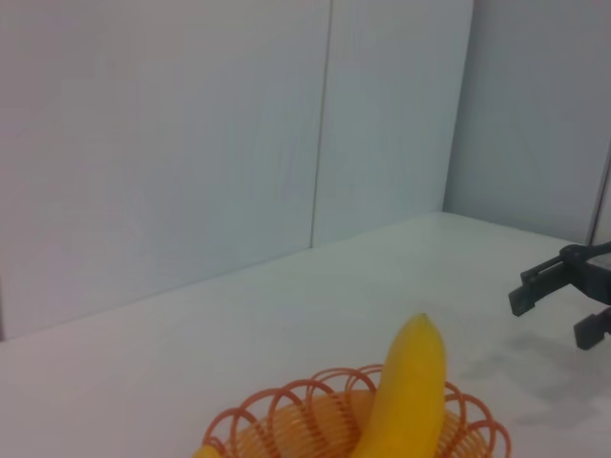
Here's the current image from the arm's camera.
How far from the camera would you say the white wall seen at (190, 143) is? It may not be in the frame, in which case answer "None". ~55.1cm.
